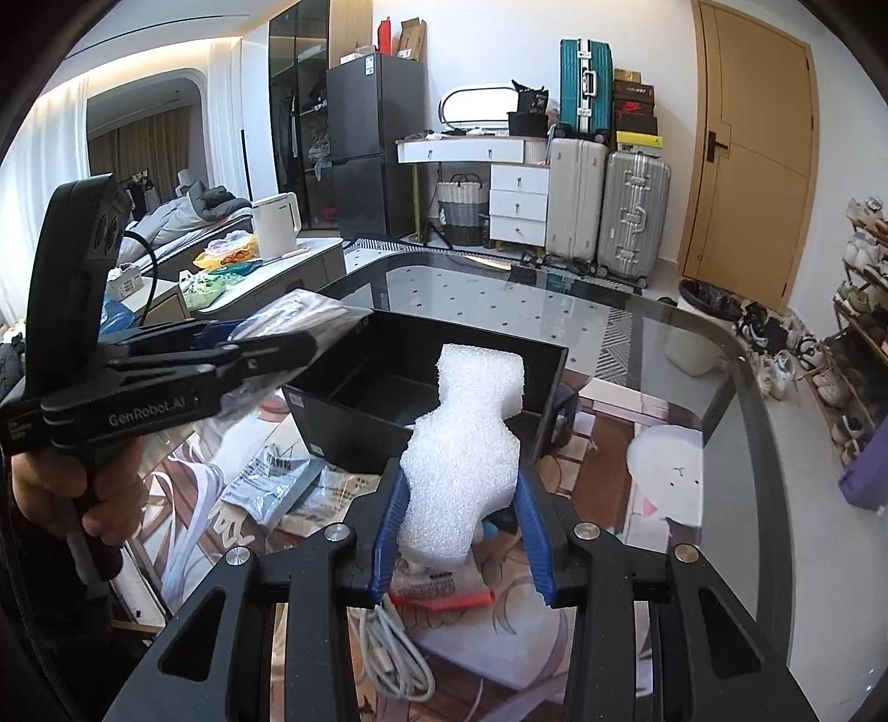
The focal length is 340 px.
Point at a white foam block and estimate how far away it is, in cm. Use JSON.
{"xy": [472, 445], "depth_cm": 11.6}
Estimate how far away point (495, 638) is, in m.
0.153
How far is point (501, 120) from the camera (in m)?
1.707
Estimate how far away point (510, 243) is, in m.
1.965
